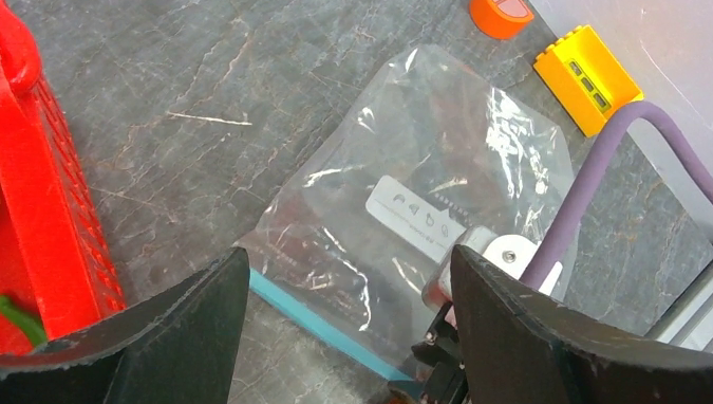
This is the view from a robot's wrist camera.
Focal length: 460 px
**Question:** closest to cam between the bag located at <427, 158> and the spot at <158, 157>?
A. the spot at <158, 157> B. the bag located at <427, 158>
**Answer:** A.

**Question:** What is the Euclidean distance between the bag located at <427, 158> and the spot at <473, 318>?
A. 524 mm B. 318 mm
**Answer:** B.

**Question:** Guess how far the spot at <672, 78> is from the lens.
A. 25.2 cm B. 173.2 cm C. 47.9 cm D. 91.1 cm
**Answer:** C.

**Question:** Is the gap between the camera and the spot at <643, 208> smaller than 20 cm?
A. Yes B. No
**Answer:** B.

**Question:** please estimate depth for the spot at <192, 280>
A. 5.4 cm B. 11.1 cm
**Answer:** B.

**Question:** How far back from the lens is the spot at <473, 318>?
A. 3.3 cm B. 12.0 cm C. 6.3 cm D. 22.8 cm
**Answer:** B.

